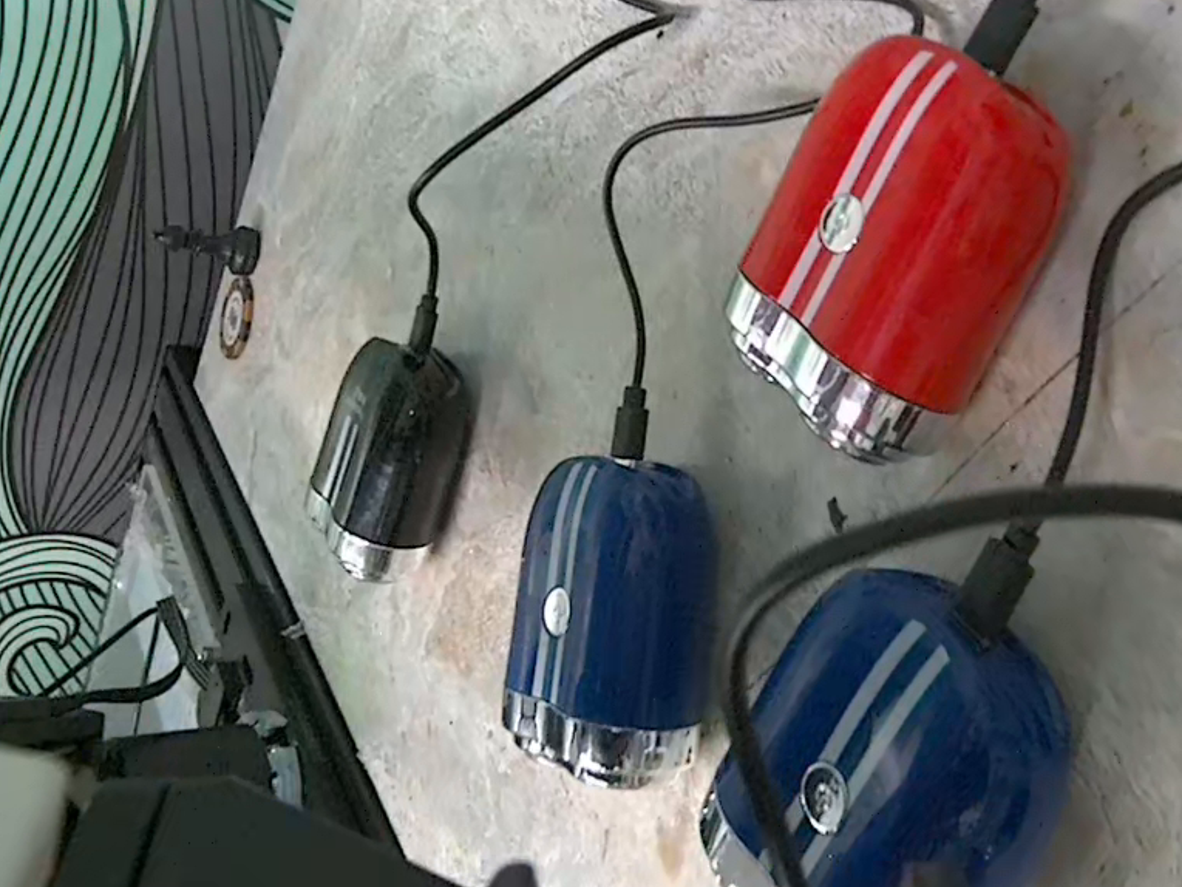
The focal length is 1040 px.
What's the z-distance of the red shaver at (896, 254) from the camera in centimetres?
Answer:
18.4 cm
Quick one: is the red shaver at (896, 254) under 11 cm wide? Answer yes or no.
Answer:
yes
